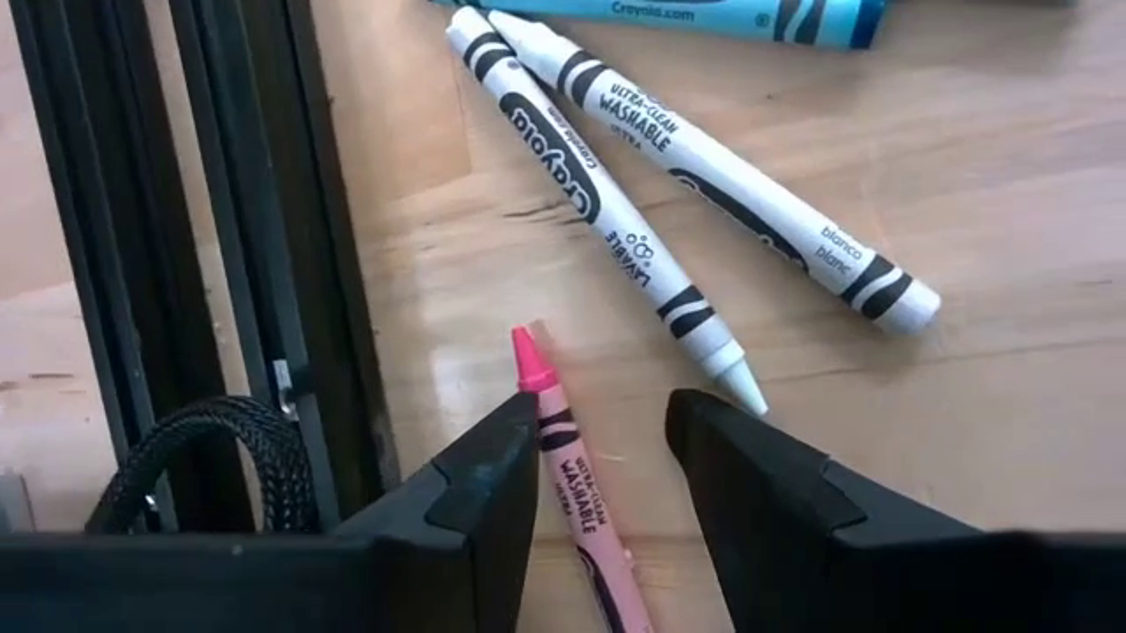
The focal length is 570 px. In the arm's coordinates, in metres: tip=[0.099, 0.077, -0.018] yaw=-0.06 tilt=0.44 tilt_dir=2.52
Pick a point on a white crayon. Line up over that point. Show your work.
White crayon: at (643, 257)
Where the gripper would land: (623, 416)
Error right in the picture ≈ 0.005 m
Error up in the picture ≈ 0.031 m
Picture right, in the arm's axes = (cos(yaw), sin(yaw)) = (cos(-0.06), sin(-0.06)) = (0.998, -0.060)
Picture up, in the arm's axes = (-sin(yaw), cos(yaw)) = (0.060, 0.998)
Move = error right · picture right + error up · picture up = 0.005 · (0.998, -0.060) + 0.031 · (0.060, 0.998) = (0.007, 0.031) m
Target = tip + move = (0.099, 0.077) + (0.007, 0.031) = (0.106, 0.108) m
Length of the move = √(0.007² + 0.031²) = 0.032 m
Lined up before moving (within 0.02 m)? 0.032 ≥ 0.02, so no
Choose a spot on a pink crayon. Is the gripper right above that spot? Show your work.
Pink crayon: at (600, 547)
Where the gripper would land: (623, 416)
Error right in the picture ≈ -0.004 m
Error up in the picture ≈ -0.027 m
Picture right, in the arm's axes = (cos(yaw), sin(yaw)) = (cos(-0.06), sin(-0.06)) = (0.998, -0.060)
Picture up, in the arm's axes = (-sin(yaw), cos(yaw)) = (0.060, 0.998)
Move = error right · picture right + error up · picture up = -0.004 · (0.998, -0.060) + (-0.027) · (0.060, 0.998) = (-0.006, -0.027) m
Target = tip + move = (0.099, 0.077) + (-0.006, -0.027) = (0.093, 0.050) m
Length of the move = √((-0.006)² + (-0.027)²) = 0.028 m
Lined up (within 0.02 m)? 0.028 ≥ 0.02, so no
